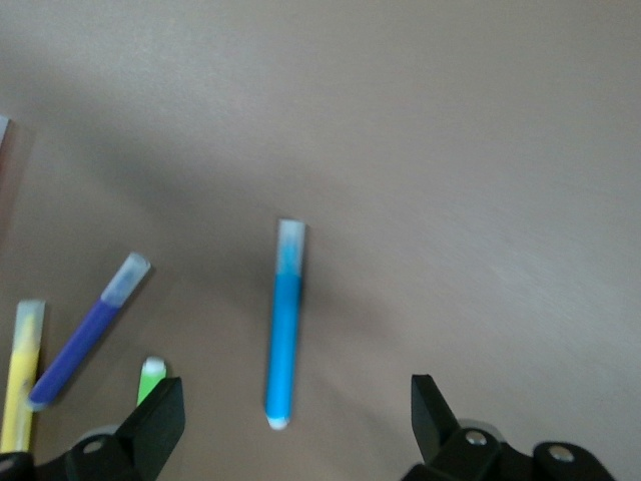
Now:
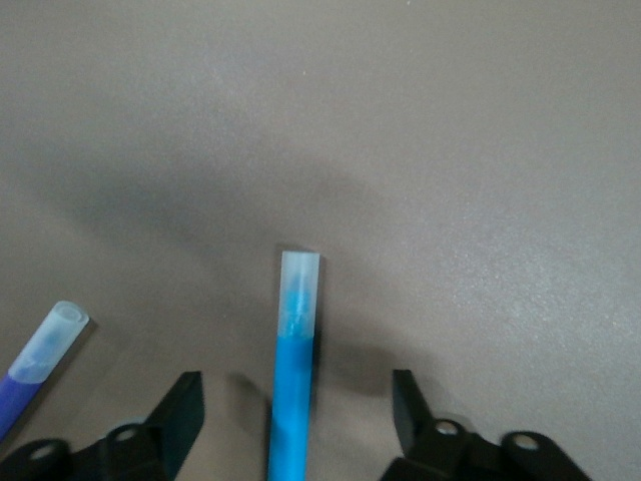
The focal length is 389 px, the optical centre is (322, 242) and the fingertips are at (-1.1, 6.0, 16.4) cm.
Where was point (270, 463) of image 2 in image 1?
[270, 376]
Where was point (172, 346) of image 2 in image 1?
[205, 285]
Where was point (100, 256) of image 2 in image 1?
[151, 219]
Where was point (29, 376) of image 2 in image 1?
[113, 301]
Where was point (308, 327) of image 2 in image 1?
[297, 271]
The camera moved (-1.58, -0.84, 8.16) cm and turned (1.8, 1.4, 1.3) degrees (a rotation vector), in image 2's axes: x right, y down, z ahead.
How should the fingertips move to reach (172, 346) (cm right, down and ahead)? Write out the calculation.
Same point in image 1: (205, 285)
Lens distortion: small
Without the rotation = (205, 285) rotated by (-1.8, -1.4, -1.3) degrees = (195, 301)
Parallax in y = 301 - 346 = -45 px
Pixels from centre = 301 - 242 = 59 px
Depth = (focal length · move down - pixels from centre · move ahead) / parallax = (389 · (-0.84) - 59 · 8.16) / (-45) = (-326.76 - 481.44) / (-45) = -808.2 / (-45) = 18.0 cm
Right of the camera = (x - centre x) · depth / focal length = (172 - 322) · 18.0 / 389 = -6.9 cm
Down from the camera = (y - centre y) · depth / focal length = (346 - 242) · 18.0 / 389 = 4.8 cm
Offset = (right, down, depth) - fingertips = (-6.9, 4.8, 18.0) - (-1.1, 6.0, 16.4) = (-5.8, -1.2, 1.6) cm
Between the fingers? no
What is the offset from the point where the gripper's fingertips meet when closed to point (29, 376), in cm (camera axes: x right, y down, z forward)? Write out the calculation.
Same point in image 1: (113, 301)
Lens distortion: small
Without the rotation = (113, 301) rotated by (-1.8, -1.4, -1.3) degrees = (101, 319)
Parallax in x = 101 - 29 = 72 px
Pixels from centre = 101 - 322 = -221 px
Depth = (focal length · move right - pixels from centre · move ahead) / parallax = (389 · (-1.58) - (-221) · 8.16) / 72 = (-614.62 - (-1803.36)) / 72 = 1188.74 / 72 = 16.5 cm
Right of the camera ≈ -12.6 cm
Down from the camera ≈ 5.7 cm
Offset = (right, down, depth) - fingertips = (-12.6, 5.7, 16.5) - (-1.1, 6.0, 16.4) = (-11.5, -0.3, 0.1) cm
Between the fingers? no
